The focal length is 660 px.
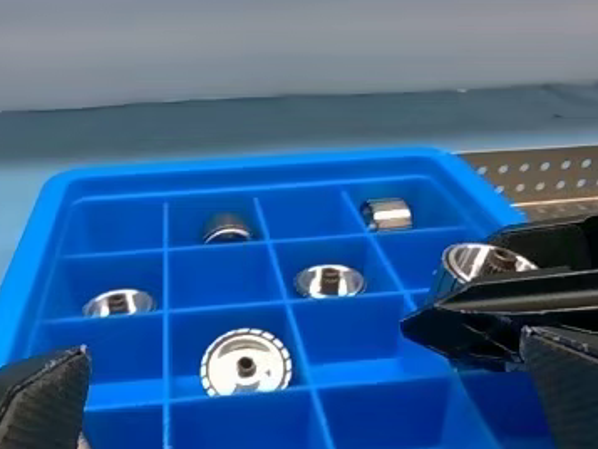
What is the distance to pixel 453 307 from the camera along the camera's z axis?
201mm

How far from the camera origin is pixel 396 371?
11.16 inches

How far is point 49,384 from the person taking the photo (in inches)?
3.30

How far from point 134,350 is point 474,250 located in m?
0.142

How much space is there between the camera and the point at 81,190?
0.344 metres

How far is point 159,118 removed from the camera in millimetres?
594

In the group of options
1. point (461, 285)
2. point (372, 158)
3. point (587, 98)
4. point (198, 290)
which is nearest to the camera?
point (461, 285)

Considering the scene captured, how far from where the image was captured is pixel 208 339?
0.271 metres

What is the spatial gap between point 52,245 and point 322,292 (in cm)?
12.5

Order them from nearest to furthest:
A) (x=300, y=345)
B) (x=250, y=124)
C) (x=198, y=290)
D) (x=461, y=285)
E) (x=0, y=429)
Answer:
(x=0, y=429)
(x=461, y=285)
(x=300, y=345)
(x=198, y=290)
(x=250, y=124)

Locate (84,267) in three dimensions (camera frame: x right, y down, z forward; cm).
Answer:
(-10.1, 2.0, 30.4)

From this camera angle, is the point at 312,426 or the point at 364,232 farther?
the point at 364,232

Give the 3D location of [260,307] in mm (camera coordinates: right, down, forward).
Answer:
(-16, 35, 274)

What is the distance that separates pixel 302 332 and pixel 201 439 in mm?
73

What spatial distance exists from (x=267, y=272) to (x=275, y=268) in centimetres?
1.8

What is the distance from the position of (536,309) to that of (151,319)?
15.1 centimetres

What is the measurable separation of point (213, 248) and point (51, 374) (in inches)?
9.09

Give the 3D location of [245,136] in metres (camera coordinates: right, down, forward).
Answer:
(-0.045, -0.073, 0.559)

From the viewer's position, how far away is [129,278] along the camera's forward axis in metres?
0.309

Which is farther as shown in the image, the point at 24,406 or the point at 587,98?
the point at 587,98

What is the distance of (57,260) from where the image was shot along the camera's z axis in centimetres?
29.3

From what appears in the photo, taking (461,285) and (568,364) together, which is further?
(461,285)

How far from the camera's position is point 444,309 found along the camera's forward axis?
0.203m
